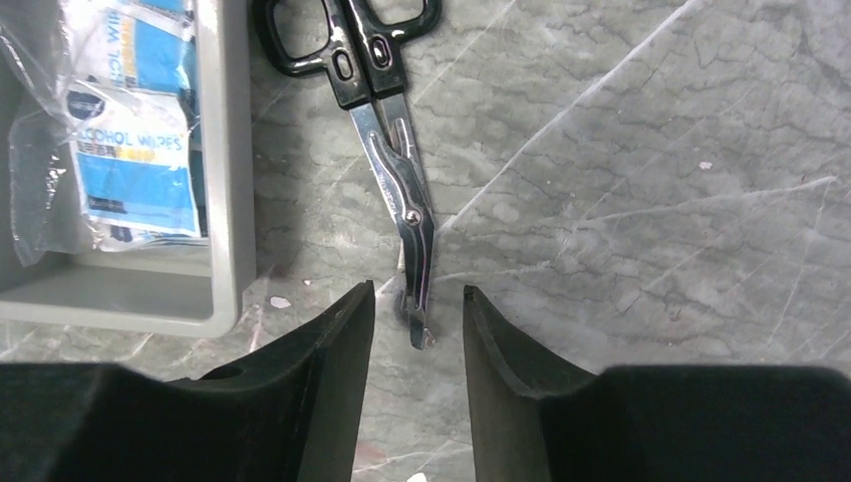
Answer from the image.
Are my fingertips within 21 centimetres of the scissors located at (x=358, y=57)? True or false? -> true
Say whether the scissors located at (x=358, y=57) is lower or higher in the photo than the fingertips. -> higher
